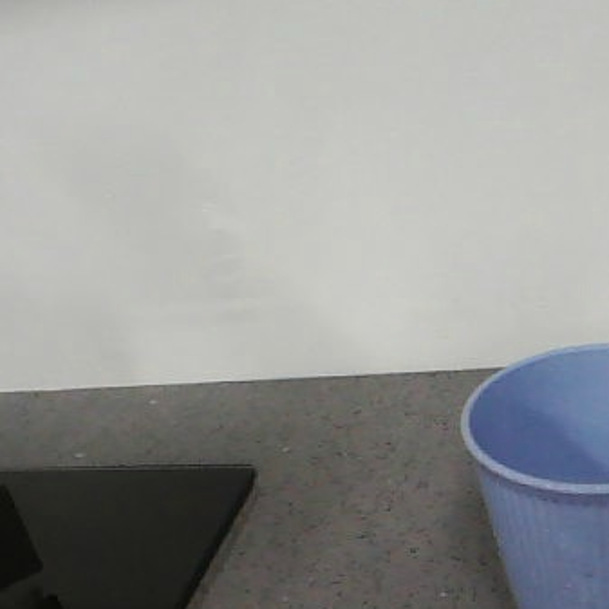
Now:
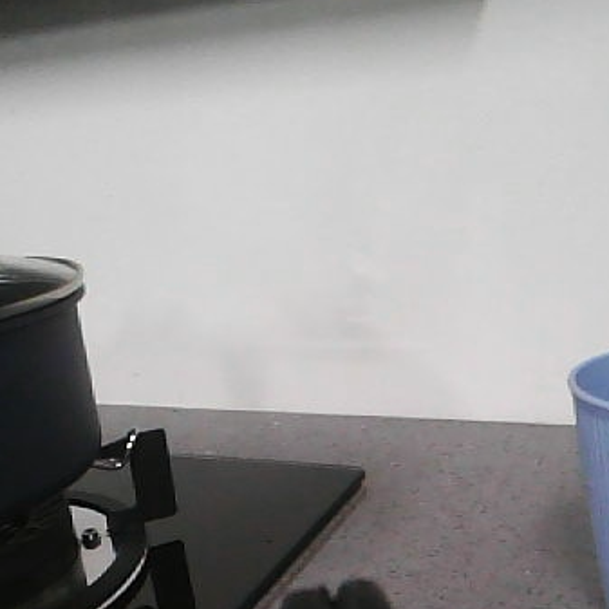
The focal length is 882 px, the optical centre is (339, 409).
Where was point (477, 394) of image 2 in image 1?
[370, 345]
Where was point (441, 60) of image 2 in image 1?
out of view
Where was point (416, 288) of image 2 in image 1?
[284, 236]
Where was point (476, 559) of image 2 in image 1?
[385, 580]
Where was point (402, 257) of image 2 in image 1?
[262, 203]
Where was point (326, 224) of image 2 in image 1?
[168, 173]
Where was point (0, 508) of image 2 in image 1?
out of view
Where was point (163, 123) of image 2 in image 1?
out of view
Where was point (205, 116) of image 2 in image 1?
out of view
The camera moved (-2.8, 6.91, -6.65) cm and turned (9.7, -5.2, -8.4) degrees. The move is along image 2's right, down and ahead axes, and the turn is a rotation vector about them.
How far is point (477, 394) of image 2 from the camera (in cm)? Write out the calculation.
Match in image 1: (370, 345)
Lens distortion: small
Corrected for the turn = (370, 345) rotated by (-9.7, 5.2, 8.4) degrees = (449, 506)
Parallax in y = 506 - 394 = 112 px
Pixels from centre = 506 - 409 = 97 px
Depth = (focal length · move down - pixels from centre · move ahead) / parallax = (882 · 6.91 - 97 · (-6.65)) / 112 = (6094.62 - (-645.05)) / 112 = 6739.67 / 112 = 60.2 cm
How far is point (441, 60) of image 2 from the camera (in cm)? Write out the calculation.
Match in image 1: out of view, so can't triangulate
Depth by eye ≈ 54.7 cm
